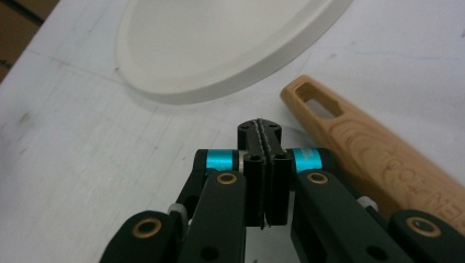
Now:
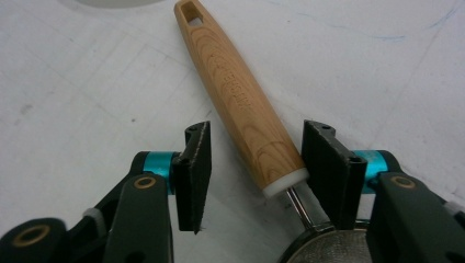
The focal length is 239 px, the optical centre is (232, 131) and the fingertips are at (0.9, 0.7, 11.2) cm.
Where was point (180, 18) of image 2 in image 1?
[296, 106]
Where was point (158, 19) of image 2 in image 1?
[255, 108]
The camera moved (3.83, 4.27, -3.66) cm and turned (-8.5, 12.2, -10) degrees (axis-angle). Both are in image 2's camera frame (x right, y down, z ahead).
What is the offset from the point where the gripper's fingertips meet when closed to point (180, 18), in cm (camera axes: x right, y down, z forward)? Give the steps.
In image 1: (296, 106)
Lens distortion: small
Corrected for the turn = (296, 106) rotated by (8.5, -12.2, 10) degrees = (251, 78)
Shift in x = 251 - 180 = 71 px
Pixels from centre = 251 - 232 = 19 px
Depth = (focal length * move right - pixels from centre * move ahead) / shift = (239 * 3.83 - 19 * (-3.66)) / 71 = (915.37 - (-69.54)) / 71 = 984.91 / 71 = 13.9 cm
Right of the camera = (x - centre x) * depth / focal length = (180 - 232) * 13.9 / 239 = -3.0 cm
Down from the camera = (y - centre y) * depth / focal length = (18 - 131) * 13.9 / 239 = -6.6 cm
Offset = (right, down, depth) - fingertips = (-3.0, -6.6, 13.9) - (0.9, 0.7, 11.2) = (-3.9, -7.3, 2.7) cm
Between the fingers? no
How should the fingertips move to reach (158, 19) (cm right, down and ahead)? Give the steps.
In image 1: (255, 108)
Lens distortion: small
Corrected for the turn = (255, 108) rotated by (8.5, -12.2, 10) degrees = (211, 71)
Shift in x = 211 - 158 = 53 px
Pixels from centre = 211 - 232 = -21 px
Depth = (focal length * move right - pixels from centre * move ahead) / shift = (239 * 3.83 - (-21) * (-3.66)) / 53 = (915.37 - 76.86) / 53 = 838.51 / 53 = 15.8 cm
Right of the camera = (x - centre x) * depth / focal length = (158 - 232) * 15.8 / 239 = -4.9 cm
Down from the camera = (y - centre y) * depth / focal length = (19 - 131) * 15.8 / 239 = -7.4 cm
Offset = (right, down, depth) - fingertips = (-4.9, -7.4, 15.8) - (0.9, 0.7, 11.2) = (-5.8, -8.1, 4.6) cm
Between the fingers? no
